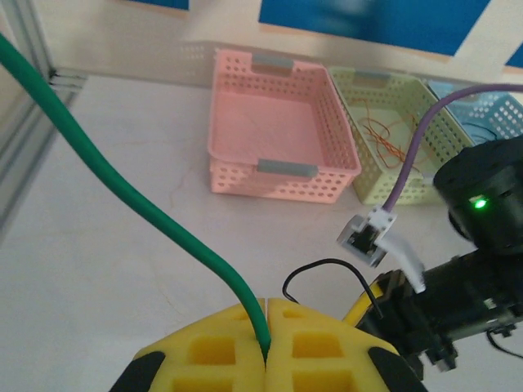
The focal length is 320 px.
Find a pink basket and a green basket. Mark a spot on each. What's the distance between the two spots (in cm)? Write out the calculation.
Pink basket: pixel (282, 143), depth ≈ 56.5 cm
Green basket: pixel (398, 100), depth ≈ 69.1 cm
Offset across the image ≈ 28.4 cm
Depth offset = 69.1 − 56.5 = 12.6 cm
Distance = √(offset across the image² + depth offset²) = √(28.4² + 12.6²) = 31.1 cm
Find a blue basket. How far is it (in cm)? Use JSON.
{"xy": [489, 116], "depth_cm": 73.1}
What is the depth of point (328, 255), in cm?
43.6
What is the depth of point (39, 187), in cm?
41.9
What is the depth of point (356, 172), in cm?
43.2
